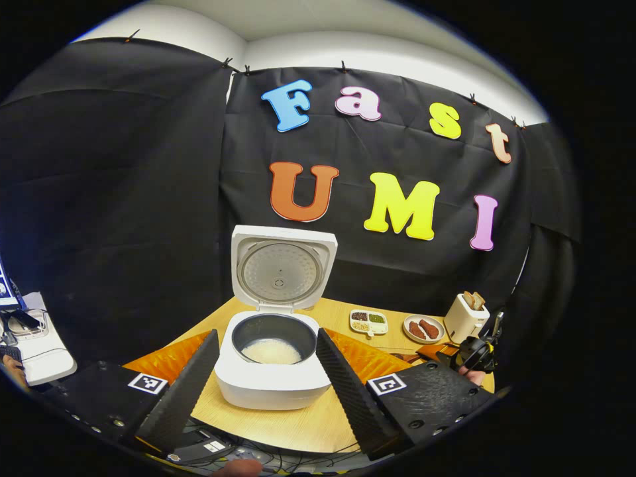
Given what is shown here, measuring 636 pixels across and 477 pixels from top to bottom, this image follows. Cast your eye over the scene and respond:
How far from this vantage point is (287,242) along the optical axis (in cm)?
41.8

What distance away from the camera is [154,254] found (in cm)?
62.0

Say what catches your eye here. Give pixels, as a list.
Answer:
- rice cooker (271, 371)

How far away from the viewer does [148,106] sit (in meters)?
0.426

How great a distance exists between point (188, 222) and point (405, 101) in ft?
3.913

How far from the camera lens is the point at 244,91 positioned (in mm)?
803

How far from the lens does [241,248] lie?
1.337 feet

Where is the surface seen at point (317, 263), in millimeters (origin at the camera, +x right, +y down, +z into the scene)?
(-1, 61, 457)

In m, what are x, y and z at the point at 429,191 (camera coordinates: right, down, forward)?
(0.507, -0.229, 0.829)

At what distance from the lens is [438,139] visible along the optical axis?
0.767m

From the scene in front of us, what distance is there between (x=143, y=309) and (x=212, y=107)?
3.514 feet

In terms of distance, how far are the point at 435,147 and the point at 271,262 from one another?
0.912m

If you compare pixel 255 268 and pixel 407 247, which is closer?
pixel 255 268

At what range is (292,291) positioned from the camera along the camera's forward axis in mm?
489

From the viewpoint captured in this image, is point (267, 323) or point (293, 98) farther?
point (293, 98)

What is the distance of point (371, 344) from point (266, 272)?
42.3 centimetres

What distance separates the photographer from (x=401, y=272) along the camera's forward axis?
0.900m

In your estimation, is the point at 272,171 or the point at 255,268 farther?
the point at 272,171
